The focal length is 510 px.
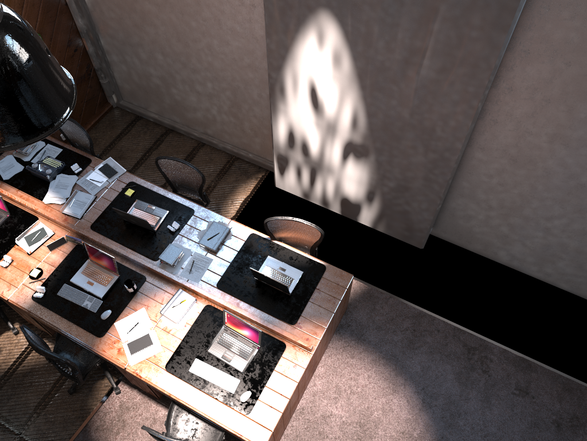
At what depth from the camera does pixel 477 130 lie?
4486 millimetres

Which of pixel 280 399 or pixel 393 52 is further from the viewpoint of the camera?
pixel 280 399

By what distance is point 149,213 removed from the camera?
522 cm

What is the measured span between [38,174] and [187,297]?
89.1 inches

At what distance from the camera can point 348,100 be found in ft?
14.8

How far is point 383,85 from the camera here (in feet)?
13.7

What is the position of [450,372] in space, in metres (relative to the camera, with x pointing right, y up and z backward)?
(1.56, -1.52, -5.06)

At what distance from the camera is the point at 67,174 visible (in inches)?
217

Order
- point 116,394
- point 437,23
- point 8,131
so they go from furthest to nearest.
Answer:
1. point 116,394
2. point 437,23
3. point 8,131

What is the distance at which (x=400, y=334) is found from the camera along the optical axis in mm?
5280

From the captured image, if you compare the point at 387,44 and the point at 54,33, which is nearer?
the point at 387,44

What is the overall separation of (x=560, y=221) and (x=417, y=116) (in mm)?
1836

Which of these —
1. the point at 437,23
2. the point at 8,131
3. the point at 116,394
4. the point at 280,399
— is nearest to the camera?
the point at 8,131

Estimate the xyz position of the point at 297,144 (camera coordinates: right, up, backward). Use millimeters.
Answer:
(39, 794, -5355)

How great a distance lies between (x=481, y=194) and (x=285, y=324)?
2.33 meters

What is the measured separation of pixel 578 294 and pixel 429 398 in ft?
6.82

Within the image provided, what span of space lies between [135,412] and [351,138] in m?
3.34

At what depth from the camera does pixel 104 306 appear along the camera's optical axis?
4677 mm

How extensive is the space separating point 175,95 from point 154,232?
2.08 m

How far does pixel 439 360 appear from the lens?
5125 mm

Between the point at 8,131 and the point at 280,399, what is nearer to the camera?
the point at 8,131

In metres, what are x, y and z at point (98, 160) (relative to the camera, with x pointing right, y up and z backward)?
(-2.16, 0.66, -5.64)

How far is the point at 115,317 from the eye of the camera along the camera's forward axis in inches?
182
